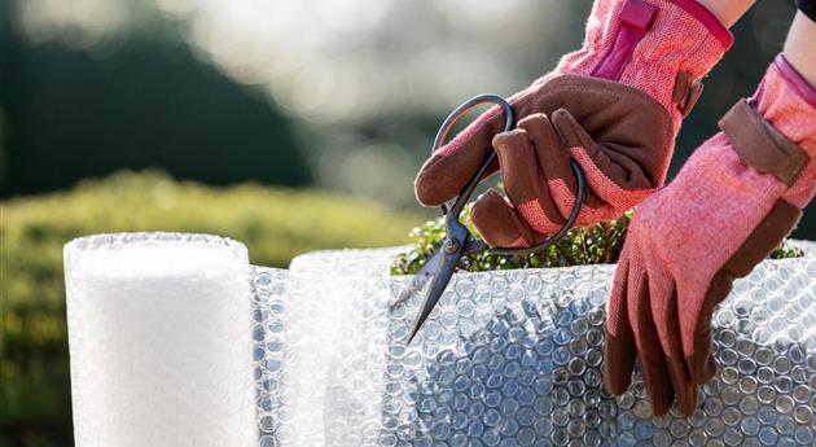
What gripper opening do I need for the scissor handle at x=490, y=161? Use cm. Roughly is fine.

9

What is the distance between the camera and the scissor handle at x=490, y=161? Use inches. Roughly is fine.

46

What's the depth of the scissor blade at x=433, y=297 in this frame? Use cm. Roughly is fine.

116

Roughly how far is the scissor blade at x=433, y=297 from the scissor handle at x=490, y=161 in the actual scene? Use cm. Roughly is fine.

10

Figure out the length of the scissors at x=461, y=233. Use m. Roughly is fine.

0.16

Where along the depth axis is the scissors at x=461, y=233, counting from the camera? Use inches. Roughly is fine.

46

